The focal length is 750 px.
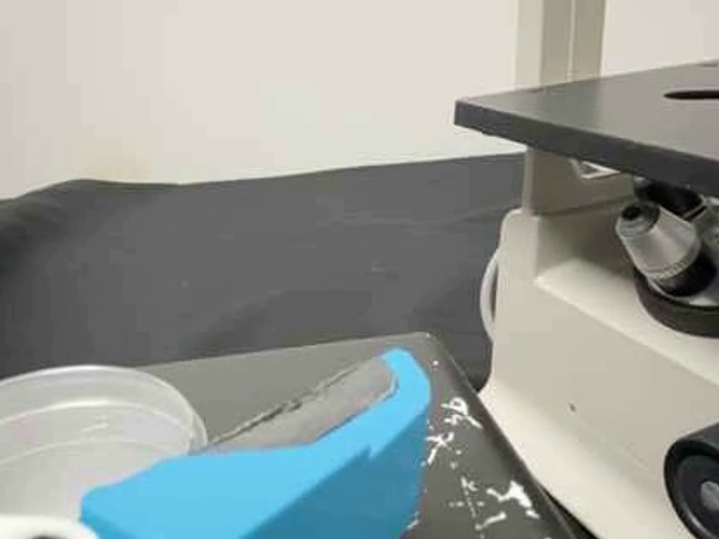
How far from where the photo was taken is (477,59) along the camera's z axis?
36.11 inches

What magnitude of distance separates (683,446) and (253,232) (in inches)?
21.46

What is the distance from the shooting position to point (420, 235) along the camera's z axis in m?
0.710

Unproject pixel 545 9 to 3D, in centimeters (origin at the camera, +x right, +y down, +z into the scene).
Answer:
(9.3, -13.1, 38.7)

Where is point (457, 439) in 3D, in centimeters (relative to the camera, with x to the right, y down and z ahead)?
(2.7, 4.7, 20.8)

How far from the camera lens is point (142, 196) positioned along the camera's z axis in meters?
0.900

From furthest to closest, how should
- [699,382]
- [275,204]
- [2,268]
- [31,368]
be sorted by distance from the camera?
[275,204] > [2,268] > [31,368] > [699,382]

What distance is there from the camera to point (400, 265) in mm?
642

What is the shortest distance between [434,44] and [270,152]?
0.779 feet

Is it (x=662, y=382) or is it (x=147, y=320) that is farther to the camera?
(x=147, y=320)

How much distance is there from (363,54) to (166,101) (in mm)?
246

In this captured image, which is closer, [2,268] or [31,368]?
[31,368]

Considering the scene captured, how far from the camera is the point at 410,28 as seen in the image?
2.948 ft

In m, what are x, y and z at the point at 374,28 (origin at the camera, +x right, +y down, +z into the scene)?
(0.017, -0.285, 0.896)

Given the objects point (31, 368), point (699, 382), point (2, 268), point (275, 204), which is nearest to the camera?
point (699, 382)

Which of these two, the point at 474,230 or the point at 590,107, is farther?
the point at 474,230

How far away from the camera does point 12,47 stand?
875 millimetres

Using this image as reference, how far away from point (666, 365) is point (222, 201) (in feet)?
2.087

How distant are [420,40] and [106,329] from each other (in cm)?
53.6

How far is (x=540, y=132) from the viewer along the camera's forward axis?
29.4 centimetres

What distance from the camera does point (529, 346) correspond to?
38.3 centimetres

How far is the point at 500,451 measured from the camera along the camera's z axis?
202 millimetres

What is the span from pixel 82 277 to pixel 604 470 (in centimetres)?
48.4
